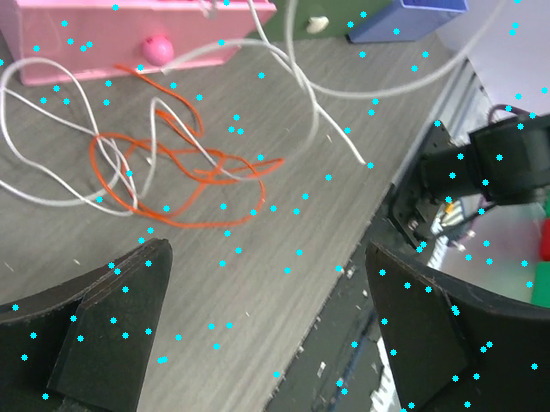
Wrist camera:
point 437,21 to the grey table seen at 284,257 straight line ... 374 millimetres
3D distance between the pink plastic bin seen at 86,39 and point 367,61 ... 329 millimetres
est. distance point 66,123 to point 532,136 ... 385 millimetres
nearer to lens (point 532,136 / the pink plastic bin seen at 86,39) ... The pink plastic bin seen at 86,39
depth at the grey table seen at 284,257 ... 288 millimetres
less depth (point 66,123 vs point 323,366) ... Point 66,123
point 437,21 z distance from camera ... 428 millimetres
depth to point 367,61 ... 413 millimetres
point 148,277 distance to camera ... 122 millimetres
